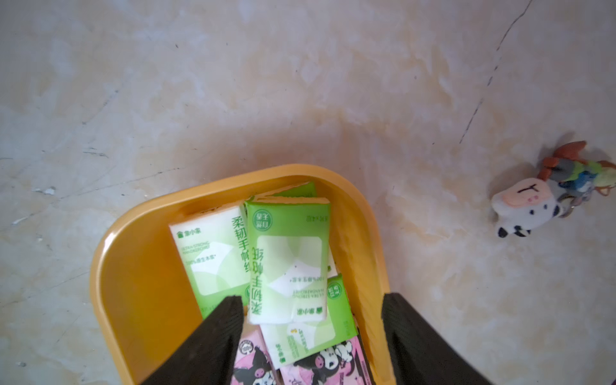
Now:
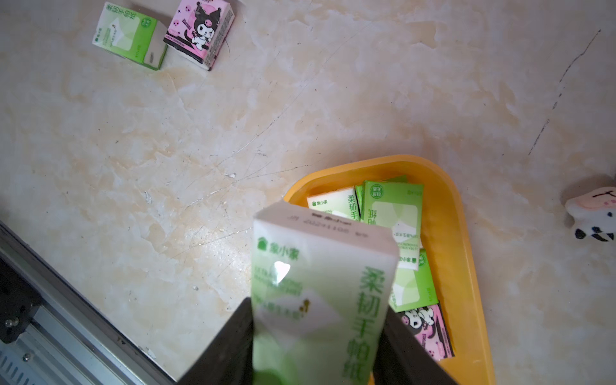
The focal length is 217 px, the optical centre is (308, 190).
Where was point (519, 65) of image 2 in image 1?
[456, 23]
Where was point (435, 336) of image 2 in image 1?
[354, 372]
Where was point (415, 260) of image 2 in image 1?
[320, 309]
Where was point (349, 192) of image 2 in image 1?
[234, 213]
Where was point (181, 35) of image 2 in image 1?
out of view
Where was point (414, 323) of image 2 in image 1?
[329, 364]
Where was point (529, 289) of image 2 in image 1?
[452, 292]
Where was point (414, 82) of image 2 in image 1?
[326, 41]
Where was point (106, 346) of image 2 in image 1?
out of view
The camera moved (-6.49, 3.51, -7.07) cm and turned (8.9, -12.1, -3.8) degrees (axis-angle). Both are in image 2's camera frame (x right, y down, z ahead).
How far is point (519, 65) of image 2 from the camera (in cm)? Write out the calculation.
Same point in image 1: (456, 23)
Lens distortion: small, but non-square pixels can throw off triangulation
Depth by eye ≈ 24.4 cm
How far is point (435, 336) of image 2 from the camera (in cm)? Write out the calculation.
Same point in image 1: (354, 372)
Lens distortion: small, but non-square pixels can throw off triangulation
Depth by eye ≈ 21.8 cm
